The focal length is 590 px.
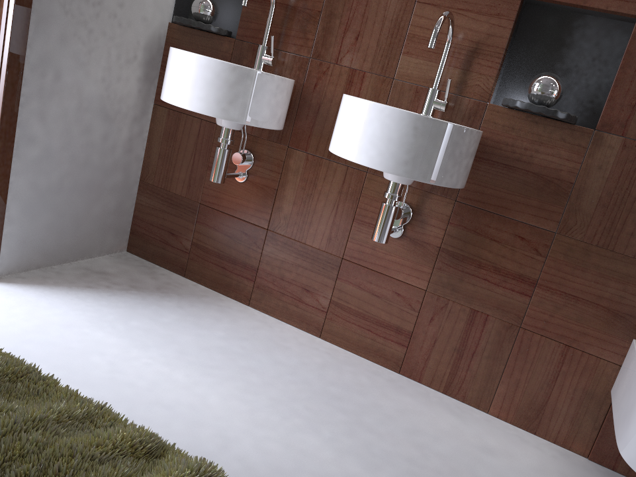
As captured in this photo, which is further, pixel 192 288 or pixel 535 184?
pixel 192 288

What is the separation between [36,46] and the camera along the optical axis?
1799mm

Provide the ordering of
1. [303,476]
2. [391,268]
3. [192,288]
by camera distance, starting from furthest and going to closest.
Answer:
[192,288], [391,268], [303,476]

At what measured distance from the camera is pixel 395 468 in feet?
4.95

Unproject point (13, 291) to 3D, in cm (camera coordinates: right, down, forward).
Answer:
(-98, 17, 189)

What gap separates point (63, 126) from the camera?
1.99 metres

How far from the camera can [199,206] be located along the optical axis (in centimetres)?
231

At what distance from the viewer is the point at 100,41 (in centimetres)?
201

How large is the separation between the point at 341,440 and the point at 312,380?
0.99ft

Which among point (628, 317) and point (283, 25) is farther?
point (283, 25)

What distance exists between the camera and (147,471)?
1.81 feet

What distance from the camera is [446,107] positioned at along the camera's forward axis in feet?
5.96

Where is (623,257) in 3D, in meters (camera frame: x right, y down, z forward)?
(0.89, 0.05, 1.71)

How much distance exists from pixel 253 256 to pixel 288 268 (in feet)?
0.51

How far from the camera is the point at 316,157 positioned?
6.81 ft

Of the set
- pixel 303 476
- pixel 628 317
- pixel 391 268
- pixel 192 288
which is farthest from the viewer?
pixel 192 288

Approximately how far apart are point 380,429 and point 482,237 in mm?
673

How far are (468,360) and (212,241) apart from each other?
106 cm

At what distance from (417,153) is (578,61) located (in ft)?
2.23

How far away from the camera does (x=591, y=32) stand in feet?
5.81

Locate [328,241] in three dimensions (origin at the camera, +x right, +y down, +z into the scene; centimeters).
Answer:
(4, 1, 210)

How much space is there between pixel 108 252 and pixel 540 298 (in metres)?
1.66

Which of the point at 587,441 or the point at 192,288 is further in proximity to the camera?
the point at 192,288
